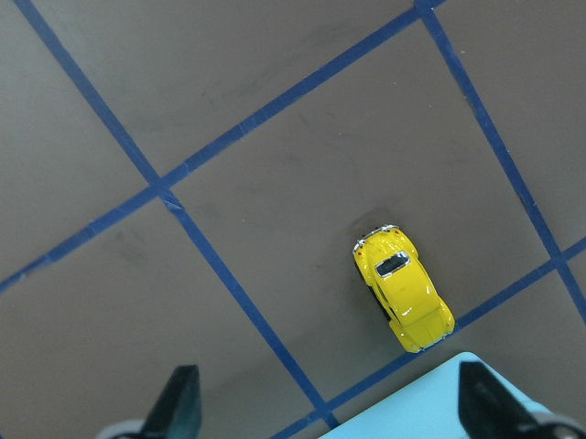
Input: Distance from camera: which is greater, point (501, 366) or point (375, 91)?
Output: point (501, 366)
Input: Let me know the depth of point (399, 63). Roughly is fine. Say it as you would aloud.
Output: thirty-two centimetres
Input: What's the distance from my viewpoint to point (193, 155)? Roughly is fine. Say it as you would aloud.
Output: thirty-two centimetres
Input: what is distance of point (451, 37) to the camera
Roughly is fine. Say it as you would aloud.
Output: thirty-two centimetres
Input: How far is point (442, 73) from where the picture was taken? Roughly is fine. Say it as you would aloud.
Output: thirty-two centimetres
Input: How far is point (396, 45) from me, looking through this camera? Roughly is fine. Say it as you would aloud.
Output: thirty-two centimetres
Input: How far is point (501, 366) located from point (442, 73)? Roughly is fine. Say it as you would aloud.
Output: twenty-six centimetres
